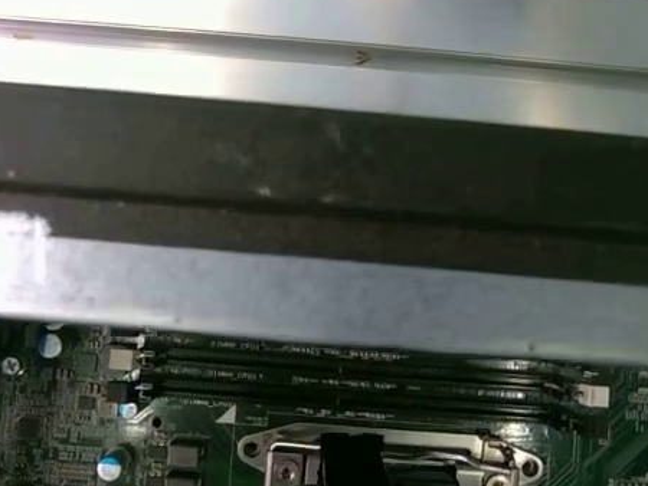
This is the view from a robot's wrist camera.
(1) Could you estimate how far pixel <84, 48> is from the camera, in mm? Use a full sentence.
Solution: The depth of pixel <84, 48> is 223 millimeters.
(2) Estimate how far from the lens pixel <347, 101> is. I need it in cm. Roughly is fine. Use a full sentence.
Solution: The z-distance from the camera to pixel <347, 101> is 23 centimeters.
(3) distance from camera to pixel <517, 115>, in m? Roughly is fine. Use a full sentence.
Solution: The estimated depth of pixel <517, 115> from the camera is 0.23 meters.
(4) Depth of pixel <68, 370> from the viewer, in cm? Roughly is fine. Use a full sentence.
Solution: The range from the camera to pixel <68, 370> is 19 centimeters.
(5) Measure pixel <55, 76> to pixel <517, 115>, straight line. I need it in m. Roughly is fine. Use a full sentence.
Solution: Between pixel <55, 76> and pixel <517, 115>, the distance is 0.18 meters.
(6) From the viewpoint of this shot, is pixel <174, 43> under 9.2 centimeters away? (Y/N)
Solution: N.
